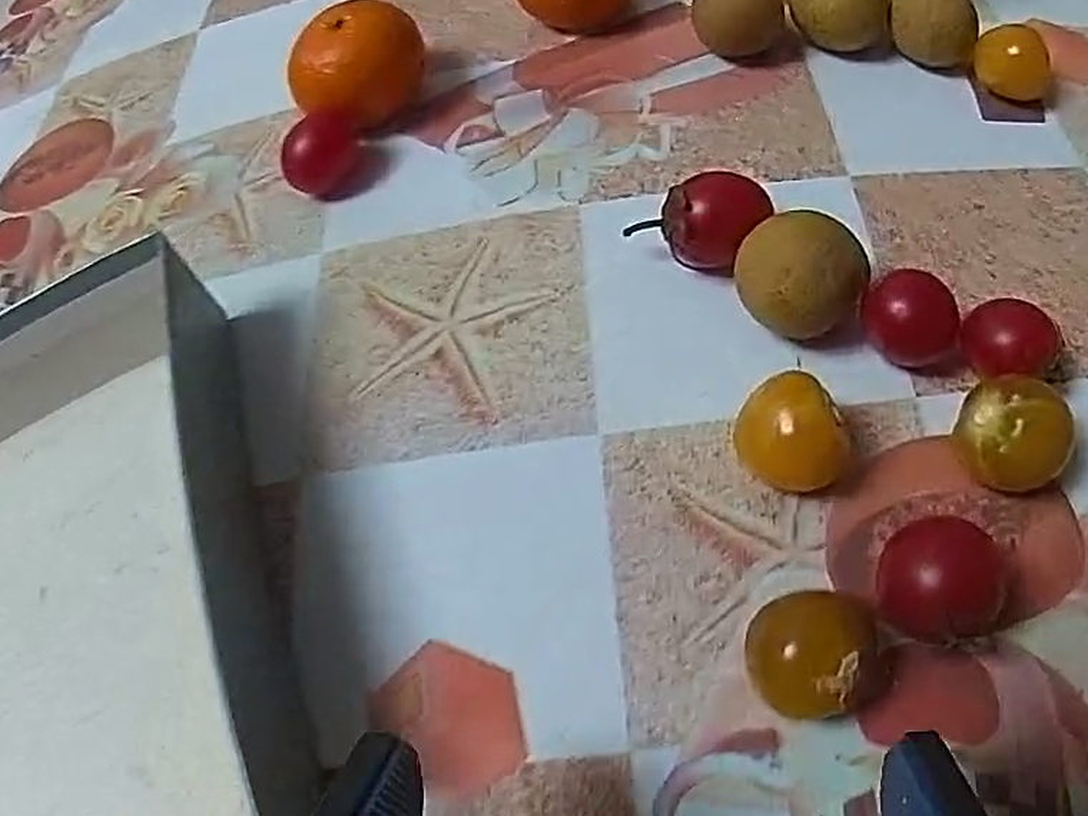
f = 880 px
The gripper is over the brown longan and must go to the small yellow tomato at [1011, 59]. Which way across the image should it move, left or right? right
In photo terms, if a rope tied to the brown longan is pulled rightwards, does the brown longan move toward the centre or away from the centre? away from the centre
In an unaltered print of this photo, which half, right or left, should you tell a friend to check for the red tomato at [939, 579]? right
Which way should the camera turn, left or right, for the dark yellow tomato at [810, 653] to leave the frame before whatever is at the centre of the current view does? left
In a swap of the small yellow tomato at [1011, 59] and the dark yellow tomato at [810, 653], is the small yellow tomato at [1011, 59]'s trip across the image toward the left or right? left
